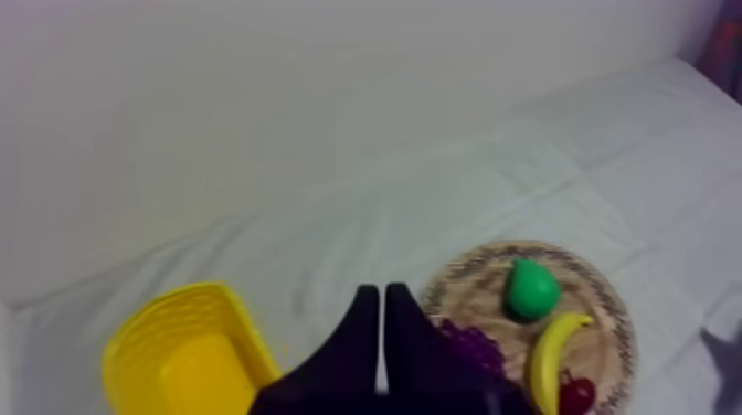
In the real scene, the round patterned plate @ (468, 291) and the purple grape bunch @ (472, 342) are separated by 10 centimetres, point to point.
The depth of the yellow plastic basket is 53 centimetres.
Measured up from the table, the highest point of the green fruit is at 6 centimetres.
